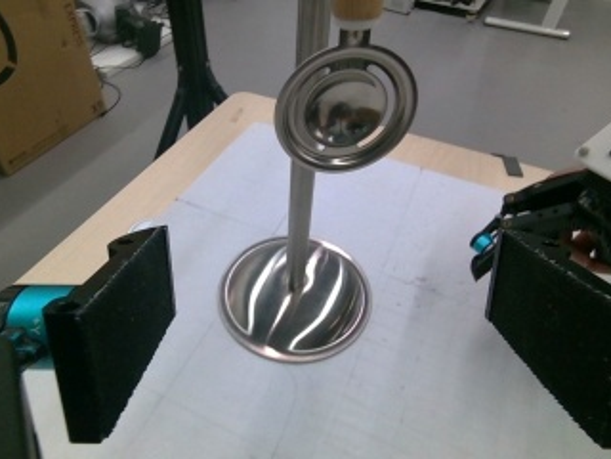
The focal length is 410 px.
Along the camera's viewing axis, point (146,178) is 21.0 inches out.
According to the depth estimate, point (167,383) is 13.2 inches from the camera.
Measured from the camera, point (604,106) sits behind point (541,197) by 66.7 inches.
